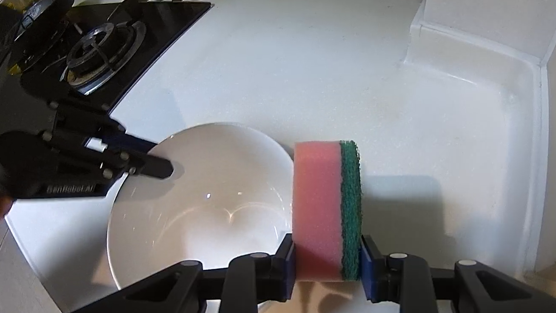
(1) More than 0.07 metres wide: is that true of the pink-green sponge?
Solution: no
(2) As seen in the photo, which lies farther from the camera: the bowl or the pink-green sponge?
Solution: the bowl
(3) How much does the pink-green sponge measure along its longest side?
Solution: around 0.063 metres
